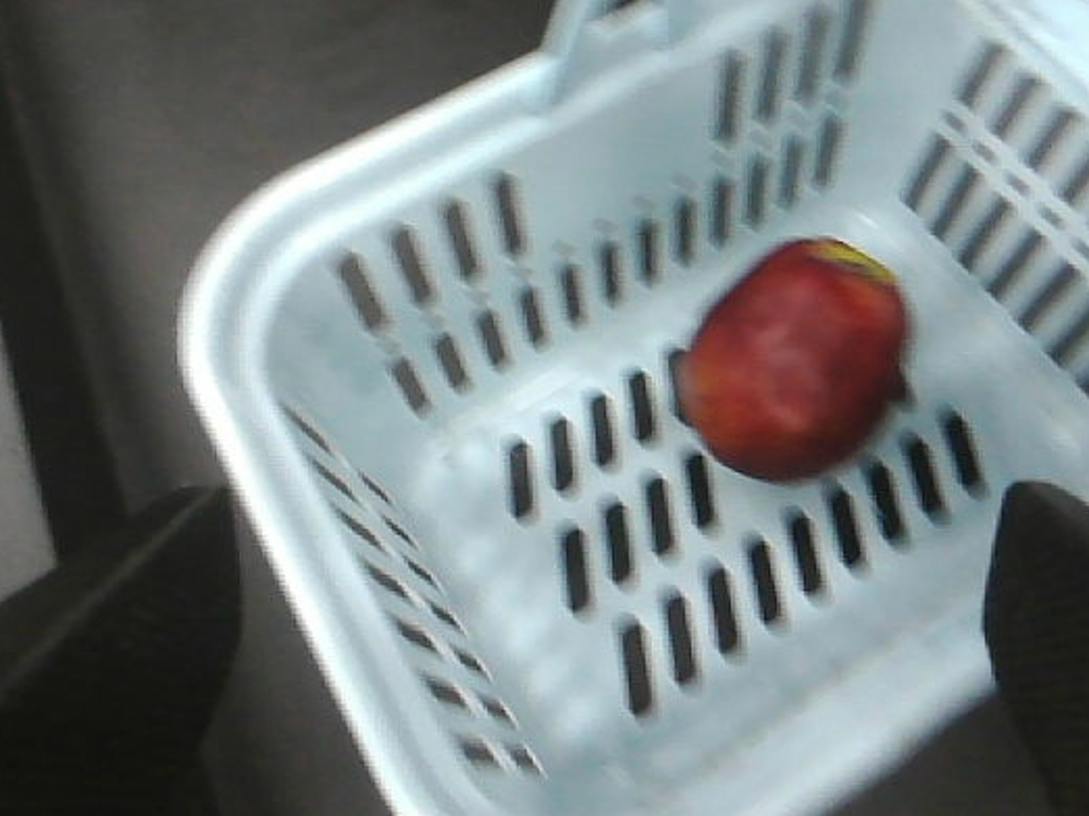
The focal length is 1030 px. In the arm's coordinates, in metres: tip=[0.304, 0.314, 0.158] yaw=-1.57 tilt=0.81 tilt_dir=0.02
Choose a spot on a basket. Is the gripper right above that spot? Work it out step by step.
Basket: pixel (579, 627)
Going straight down, the gripper lands at: (617, 715)
Gap right in the picture ≈ -0.014 m
Gap up in the picture ≈ 0.028 m
Picture right, in the arm's axes = (cos(yaw), sin(yaw)) = (cos(-1.57), sin(-1.57)) = (0.001, -1.000)
Picture up, in the arm's axes = (-sin(yaw), cos(yaw)) = (1.000, 0.001)
Move = gap right × picture right + gap up × picture up = -0.014 × (0.001, -1.000) + 0.028 × (1.000, 0.001) = (0.028, 0.014) m
Target = tip + move = (0.304, 0.314) + (0.028, 0.014) = (0.332, 0.328) m
Length of the move = √(0.028² + 0.014²) = 0.031 m
Lined up (within 0.02 m)? 0.031 ≥ 0.02, so no
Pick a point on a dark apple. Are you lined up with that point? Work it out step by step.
Dark apple: pixel (792, 365)
Going straight down, the gripper lands at: (617, 715)
Gap right in the picture ≈ 0.054 m
Gap up in the picture ≈ 0.100 m
Picture right, in the arm's axes = (cos(yaw), sin(yaw)) = (cos(-1.57), sin(-1.57)) = (0.001, -1.000)
Picture up, in the arm's axes = (-sin(yaw), cos(yaw)) = (1.000, 0.001)
Move = gap right × picture right + gap up × picture up = 0.054 × (0.001, -1.000) + 0.100 × (1.000, 0.001) = (0.100, -0.054) m
Target = tip + move = (0.304, 0.314) + (0.100, -0.054) = (0.404, 0.260) m
Length of the move = √(0.100² + (-0.054)²) = 0.114 m
Lined up (within 0.02 m)? 0.114 ≥ 0.02, so no
